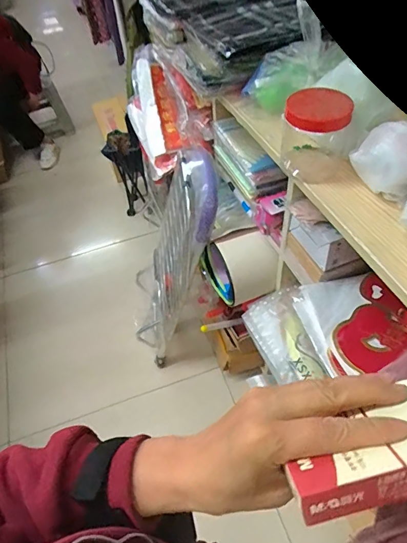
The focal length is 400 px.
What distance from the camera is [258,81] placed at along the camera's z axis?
31.37 inches

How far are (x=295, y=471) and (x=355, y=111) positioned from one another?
0.588m

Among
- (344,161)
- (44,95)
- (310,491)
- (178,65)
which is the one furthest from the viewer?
(44,95)

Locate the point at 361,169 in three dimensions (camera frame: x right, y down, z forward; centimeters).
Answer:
(24.8, -16.1, 62.7)

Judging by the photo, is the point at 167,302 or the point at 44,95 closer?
the point at 167,302

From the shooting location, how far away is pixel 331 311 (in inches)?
30.16

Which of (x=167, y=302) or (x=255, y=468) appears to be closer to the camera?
(x=255, y=468)

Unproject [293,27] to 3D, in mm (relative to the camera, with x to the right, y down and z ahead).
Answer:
(195, -529, 867)

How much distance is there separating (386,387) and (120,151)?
1.823 m

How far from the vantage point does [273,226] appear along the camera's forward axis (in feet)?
2.982

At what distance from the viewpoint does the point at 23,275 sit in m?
1.980

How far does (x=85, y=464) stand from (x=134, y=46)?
5.520 feet

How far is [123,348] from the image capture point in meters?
1.648

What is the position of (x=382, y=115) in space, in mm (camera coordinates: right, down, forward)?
(297, -259, 662)

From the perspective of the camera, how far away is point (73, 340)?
1.701 m

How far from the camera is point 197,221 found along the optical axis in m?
1.007

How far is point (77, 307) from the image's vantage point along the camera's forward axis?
1.745 m

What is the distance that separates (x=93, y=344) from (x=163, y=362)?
0.347 meters

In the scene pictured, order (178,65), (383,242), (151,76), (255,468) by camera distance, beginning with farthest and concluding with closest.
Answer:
(151,76)
(178,65)
(383,242)
(255,468)

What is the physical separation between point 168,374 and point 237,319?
47.0 centimetres

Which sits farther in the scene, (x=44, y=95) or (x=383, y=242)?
(x=44, y=95)

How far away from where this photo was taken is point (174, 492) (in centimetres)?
27.4

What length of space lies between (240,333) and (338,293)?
54.1cm
